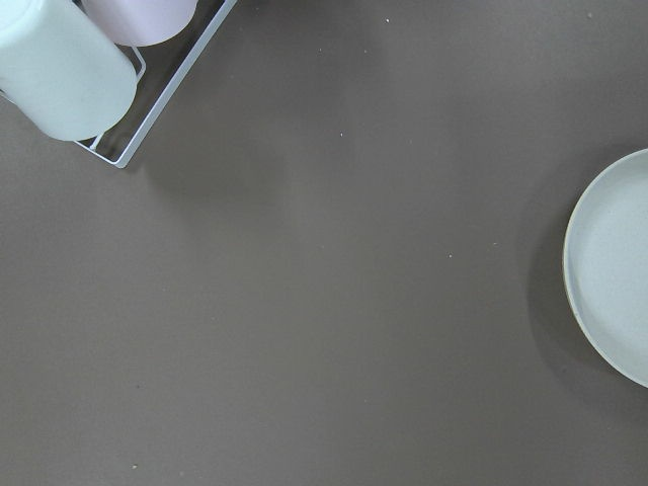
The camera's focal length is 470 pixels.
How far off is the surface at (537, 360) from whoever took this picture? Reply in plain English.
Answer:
38.9 cm or so.
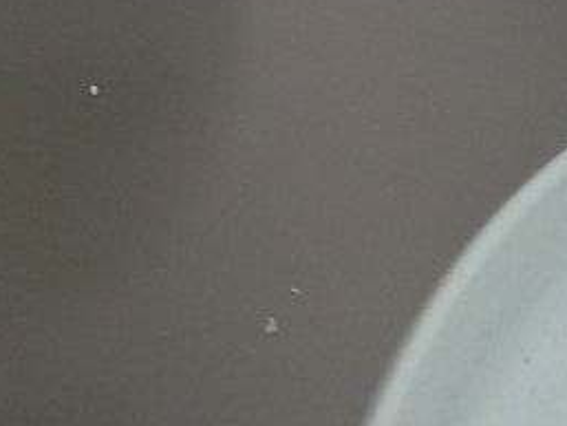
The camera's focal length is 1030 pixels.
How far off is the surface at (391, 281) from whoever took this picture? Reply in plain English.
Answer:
38.3 cm or so.
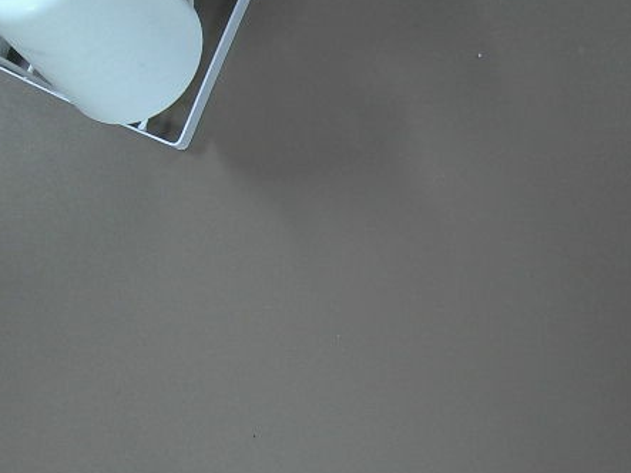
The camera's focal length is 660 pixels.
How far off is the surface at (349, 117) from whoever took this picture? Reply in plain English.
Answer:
40.5 cm or so.
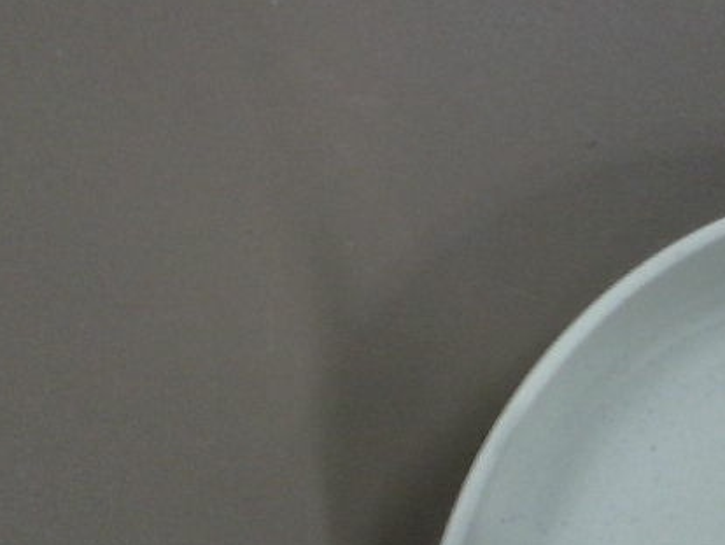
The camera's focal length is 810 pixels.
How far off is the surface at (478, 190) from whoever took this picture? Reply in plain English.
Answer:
15.7 cm or so.
